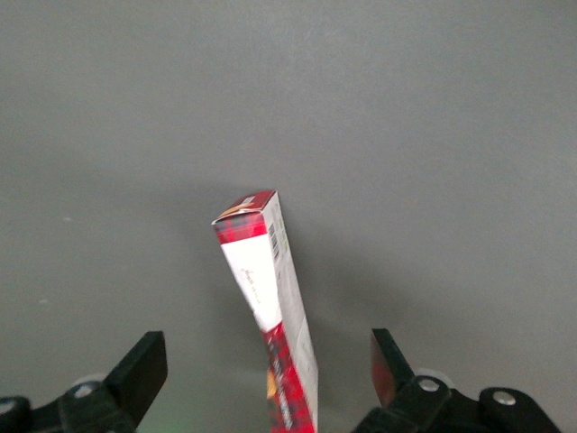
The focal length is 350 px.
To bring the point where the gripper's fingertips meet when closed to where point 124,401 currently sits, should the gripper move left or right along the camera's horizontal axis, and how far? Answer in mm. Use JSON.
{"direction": "left", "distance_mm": 42}

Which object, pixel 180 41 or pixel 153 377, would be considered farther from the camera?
pixel 180 41

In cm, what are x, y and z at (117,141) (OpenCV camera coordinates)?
(-18.0, -8.3, 36.2)

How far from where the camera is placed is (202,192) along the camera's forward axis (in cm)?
36.6

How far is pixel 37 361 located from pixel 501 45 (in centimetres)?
62.1

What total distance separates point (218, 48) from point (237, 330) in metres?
0.30

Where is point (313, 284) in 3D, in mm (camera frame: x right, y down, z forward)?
(24, 68, 377)

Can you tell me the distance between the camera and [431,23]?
1.007 ft

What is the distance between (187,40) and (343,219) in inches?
9.04

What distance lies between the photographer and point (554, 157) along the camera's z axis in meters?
0.32

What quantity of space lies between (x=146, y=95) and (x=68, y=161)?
0.377 ft

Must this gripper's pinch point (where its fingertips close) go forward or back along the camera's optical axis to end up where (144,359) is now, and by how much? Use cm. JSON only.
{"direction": "back", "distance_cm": 3.7}

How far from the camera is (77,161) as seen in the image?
0.37 meters

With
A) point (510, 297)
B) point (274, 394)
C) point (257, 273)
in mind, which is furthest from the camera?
point (510, 297)

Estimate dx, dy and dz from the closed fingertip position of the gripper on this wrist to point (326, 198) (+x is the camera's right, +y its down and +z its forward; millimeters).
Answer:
(48, -76, 190)

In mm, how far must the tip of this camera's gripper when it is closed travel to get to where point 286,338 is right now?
133

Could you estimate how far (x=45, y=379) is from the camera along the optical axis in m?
0.45

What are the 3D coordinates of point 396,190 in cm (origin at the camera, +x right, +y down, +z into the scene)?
(10.4, -3.0, 34.5)

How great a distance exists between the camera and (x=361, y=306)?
0.38 meters

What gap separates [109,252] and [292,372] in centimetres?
24.7

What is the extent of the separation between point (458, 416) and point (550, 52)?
339 mm

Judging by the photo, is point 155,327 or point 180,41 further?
point 155,327

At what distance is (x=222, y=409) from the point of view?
1.409 feet

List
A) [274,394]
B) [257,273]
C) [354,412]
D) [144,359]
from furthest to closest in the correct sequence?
1. [354,412]
2. [274,394]
3. [257,273]
4. [144,359]

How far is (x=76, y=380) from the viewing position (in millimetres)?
443

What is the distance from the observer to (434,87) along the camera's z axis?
0.32 meters
